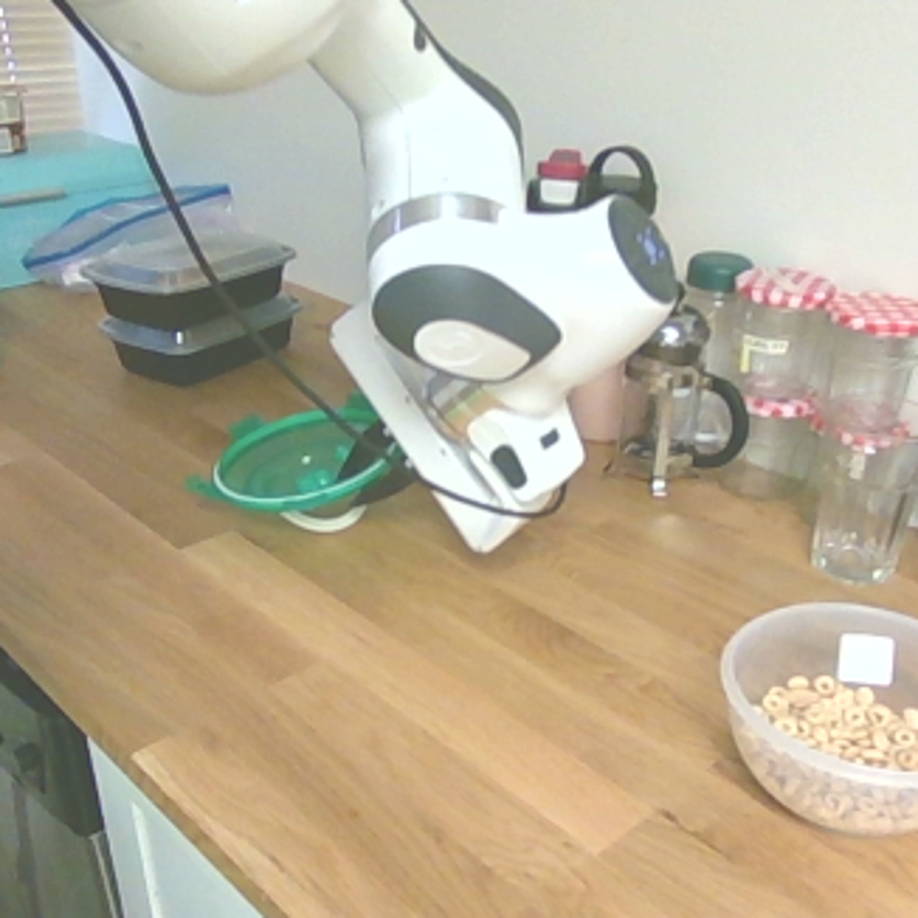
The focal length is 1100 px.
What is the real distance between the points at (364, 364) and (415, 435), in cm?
6.2
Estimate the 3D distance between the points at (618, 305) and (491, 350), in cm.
7.6
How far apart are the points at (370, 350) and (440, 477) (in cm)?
10.3
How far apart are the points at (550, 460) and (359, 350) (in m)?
0.16
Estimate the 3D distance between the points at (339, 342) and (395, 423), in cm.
7.2
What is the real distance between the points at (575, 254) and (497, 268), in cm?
4.8
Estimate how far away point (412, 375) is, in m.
0.77
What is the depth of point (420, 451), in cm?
79.2
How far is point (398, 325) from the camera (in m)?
0.61
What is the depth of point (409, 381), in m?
0.77
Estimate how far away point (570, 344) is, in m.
0.65
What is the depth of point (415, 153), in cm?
62.1
